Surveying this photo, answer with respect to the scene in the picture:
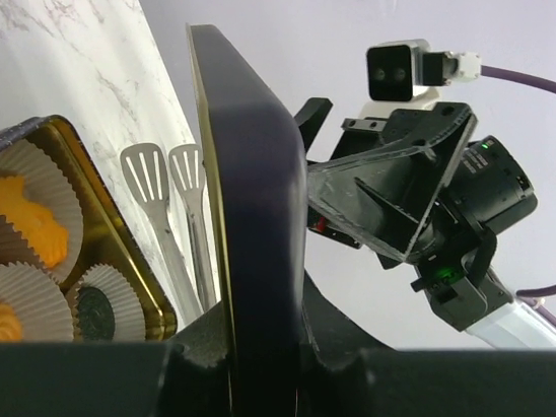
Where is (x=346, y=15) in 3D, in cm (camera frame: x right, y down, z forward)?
(9.4, -26.3, 54.7)

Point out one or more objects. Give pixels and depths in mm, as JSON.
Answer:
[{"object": "tin", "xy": [125, 241], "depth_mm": 264}]

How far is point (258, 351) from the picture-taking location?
70mm

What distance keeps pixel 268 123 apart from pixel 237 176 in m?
0.011

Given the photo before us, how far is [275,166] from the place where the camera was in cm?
6.2

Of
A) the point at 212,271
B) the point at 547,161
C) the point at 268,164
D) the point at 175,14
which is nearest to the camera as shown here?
the point at 268,164

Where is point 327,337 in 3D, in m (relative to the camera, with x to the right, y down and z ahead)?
(0.009, 0.025, 0.076)

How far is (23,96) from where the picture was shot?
26.8cm

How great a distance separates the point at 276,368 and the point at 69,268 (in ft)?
0.682

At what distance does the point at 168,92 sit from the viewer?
53.2 centimetres

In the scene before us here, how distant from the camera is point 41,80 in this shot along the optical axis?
0.289 meters

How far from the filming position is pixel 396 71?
299 millimetres

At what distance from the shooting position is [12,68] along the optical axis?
264mm

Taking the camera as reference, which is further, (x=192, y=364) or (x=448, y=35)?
(x=448, y=35)

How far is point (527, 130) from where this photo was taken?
59.7cm

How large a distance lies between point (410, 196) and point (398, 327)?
0.654m

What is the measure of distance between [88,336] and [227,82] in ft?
0.739

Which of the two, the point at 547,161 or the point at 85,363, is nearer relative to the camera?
the point at 85,363
